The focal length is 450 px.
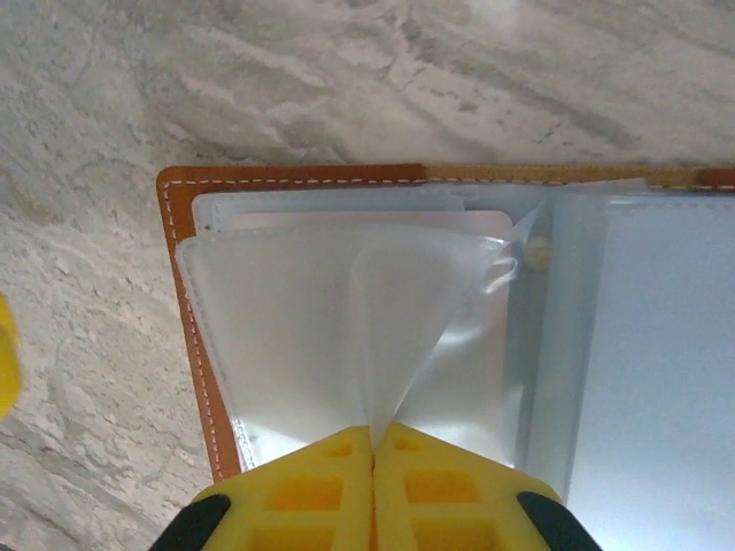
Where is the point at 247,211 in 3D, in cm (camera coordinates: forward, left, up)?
(9.2, 2.5, 1.3)

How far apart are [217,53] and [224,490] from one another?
0.082 meters

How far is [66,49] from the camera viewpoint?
10.2cm

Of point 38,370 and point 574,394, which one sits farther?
point 38,370

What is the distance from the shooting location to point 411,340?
8.7 centimetres

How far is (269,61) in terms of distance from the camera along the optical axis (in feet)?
0.289

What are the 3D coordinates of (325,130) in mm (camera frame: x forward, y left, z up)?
(89, 9, 29)

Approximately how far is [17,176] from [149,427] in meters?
0.081

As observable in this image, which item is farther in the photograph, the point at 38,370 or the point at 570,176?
the point at 38,370

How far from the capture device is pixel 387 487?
66 millimetres

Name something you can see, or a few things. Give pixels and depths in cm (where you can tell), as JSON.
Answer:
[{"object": "card holder", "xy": [182, 277]}, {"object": "pale card", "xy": [346, 219], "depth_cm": 8.5}, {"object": "marble table", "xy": [482, 80], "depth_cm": 7.7}]

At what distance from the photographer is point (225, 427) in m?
0.125

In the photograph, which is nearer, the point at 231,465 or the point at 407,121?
the point at 407,121

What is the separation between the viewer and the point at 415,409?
0.301 ft

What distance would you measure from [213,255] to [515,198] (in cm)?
6.1

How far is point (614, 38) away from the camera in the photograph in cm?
7.0

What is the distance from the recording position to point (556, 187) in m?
0.078

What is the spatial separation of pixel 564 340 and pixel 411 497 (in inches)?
1.46
